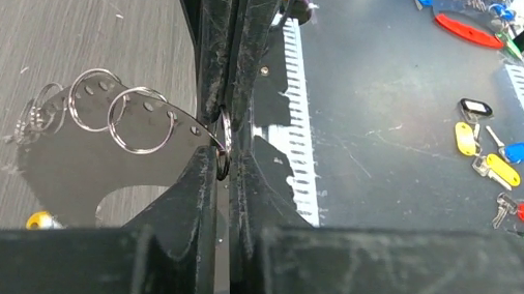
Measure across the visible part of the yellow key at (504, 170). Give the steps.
Actual size ≈ 4.9 cm
Endpoints: (487, 157), (519, 183)
Size in the image = √((519 − 487)² + (183 − 157)²) = 41 px
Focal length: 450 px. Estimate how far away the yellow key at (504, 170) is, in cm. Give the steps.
Depth = focal length × actual size / size in the image = 450 × 4.9 / 41 = 53.8 cm
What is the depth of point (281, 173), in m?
0.457
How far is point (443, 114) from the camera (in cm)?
57.3
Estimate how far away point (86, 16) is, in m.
0.501
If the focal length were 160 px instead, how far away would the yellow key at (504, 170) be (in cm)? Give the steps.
Depth = focal length × actual size / size in the image = 160 × 4.9 / 41 = 19.1 cm
